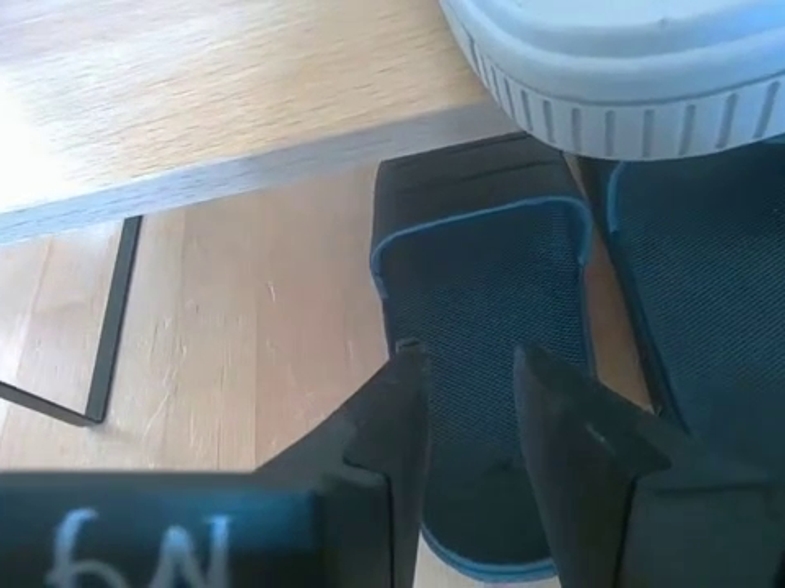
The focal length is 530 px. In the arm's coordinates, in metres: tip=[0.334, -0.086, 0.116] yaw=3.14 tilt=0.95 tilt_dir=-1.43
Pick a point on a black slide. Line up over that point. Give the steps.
Black slide: pixel (481, 239)
Spot straight below the gripper: (503, 491)
Gap right in the picture: about 0.000 m
Gap up in the picture: about 0.101 m
Picture right, in the arm's axes = (cos(yaw), sin(yaw)) = (cos(3.14), sin(3.14)) = (-1.000, 0.002)
Picture up, in the arm's axes = (-sin(yaw), cos(yaw)) = (-0.002, -1.000)
Move = gap right * picture right + gap up * picture up = 0.000 * (-1.000, 0.002) + 0.101 * (-0.002, -1.000) = (0.000, -0.101) m
New position = tip + move = (0.334, -0.086) + (0.000, -0.101) = (0.334, -0.187) m
Length of the move = sqrt(0.000^2 + (-0.101)^2) = 0.101 m
Lined up already (within 0.02 m)? 0.101 >= 0.02, so no
